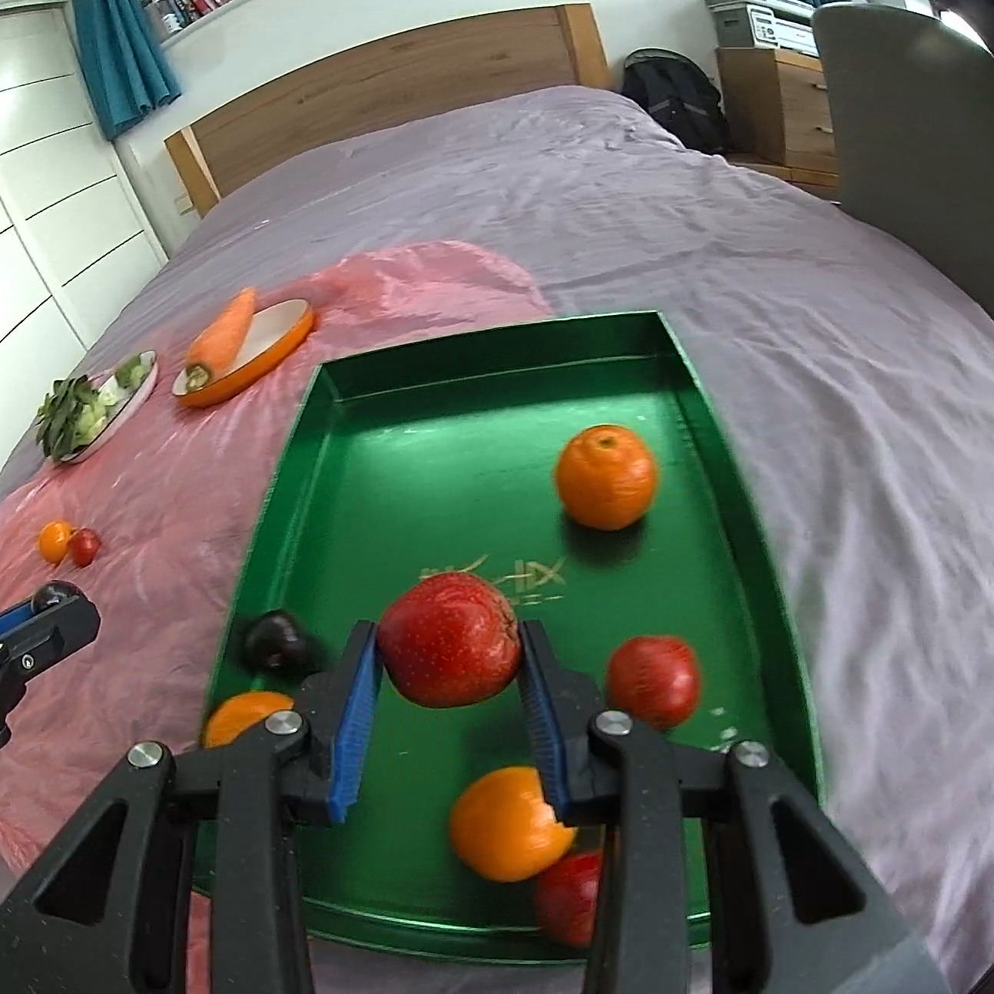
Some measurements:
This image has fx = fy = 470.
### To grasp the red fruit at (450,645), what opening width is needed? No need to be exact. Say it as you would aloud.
three centimetres

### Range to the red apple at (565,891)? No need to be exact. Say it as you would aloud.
ten centimetres

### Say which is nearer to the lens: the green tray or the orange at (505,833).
the orange

